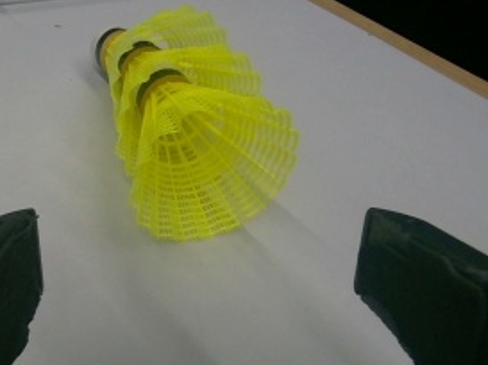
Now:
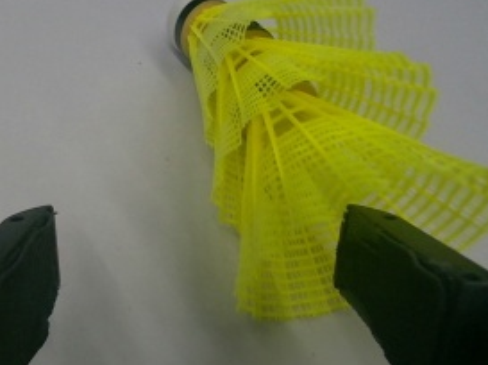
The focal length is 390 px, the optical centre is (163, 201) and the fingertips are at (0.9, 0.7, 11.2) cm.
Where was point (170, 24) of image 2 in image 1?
[92, 49]
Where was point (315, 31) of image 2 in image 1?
[192, 45]
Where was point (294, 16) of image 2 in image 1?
[177, 38]
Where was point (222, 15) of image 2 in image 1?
[125, 38]
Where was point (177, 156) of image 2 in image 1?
[99, 141]
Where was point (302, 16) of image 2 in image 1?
[183, 37]
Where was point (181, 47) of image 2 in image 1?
[101, 66]
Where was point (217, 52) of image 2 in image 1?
[120, 59]
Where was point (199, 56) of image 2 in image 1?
[110, 65]
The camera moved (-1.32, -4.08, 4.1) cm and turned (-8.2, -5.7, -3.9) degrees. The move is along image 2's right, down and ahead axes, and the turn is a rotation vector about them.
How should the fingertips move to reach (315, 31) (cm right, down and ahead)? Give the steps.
Match in image 1: (192, 45)
Lens distortion: small
With the camera's turn undone = (192, 45) rotated by (8.2, 5.7, 3.9) degrees = (249, -23)
Disparity in x = 249 - 315 = -66 px
Pixels from centre = 249 - 163 = 86 px
Depth = (focal length * move right - pixels from centre * move ahead) / disparity = (390 * (-1.32) - 86 * 4.1) / (-66) = (-514.8 - 352.6) / (-66) = -867.4 / (-66) = 13.1 cm
Right of the camera = (x - centre x) * depth / focal length = (315 - 163) * 13.1 / 390 = 5.1 cm
Down from the camera = (y - centre y) * depth / focal length = (31 - 201) * 13.1 / 390 = -5.7 cm
Offset = (right, down, depth) - fingertips = (5.1, -5.7, 13.1) - (0.9, 0.7, 11.2) = (4.2, -6.4, 1.9) cm
Between the fingers? no
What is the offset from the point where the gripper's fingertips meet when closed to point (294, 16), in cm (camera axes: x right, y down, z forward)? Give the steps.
Match in image 1: (177, 38)
Lens distortion: small
With the camera's turn undone = (177, 38) rotated by (8.2, 5.7, 3.9) degrees = (233, -32)
Disparity in x = 233 - 294 = -61 px
Pixels from centre = 233 - 163 = 70 px
Depth = (focal length * move right - pixels from centre * move ahead) / disparity = (390 * (-1.32) - 70 * 4.1) / (-61) = (-514.8 - 287) / (-61) = -801.8 / (-61) = 13.1 cm
Right of the camera = (x - centre x) * depth / focal length = (294 - 163) * 13.1 / 390 = 4.4 cm
Down from the camera = (y - centre y) * depth / focal length = (16 - 201) * 13.1 / 390 = -6.2 cm
Offset = (right, down, depth) - fingertips = (4.4, -6.2, 13.1) - (0.9, 0.7, 11.2) = (3.5, -6.9, 1.9) cm
Between the fingers? no
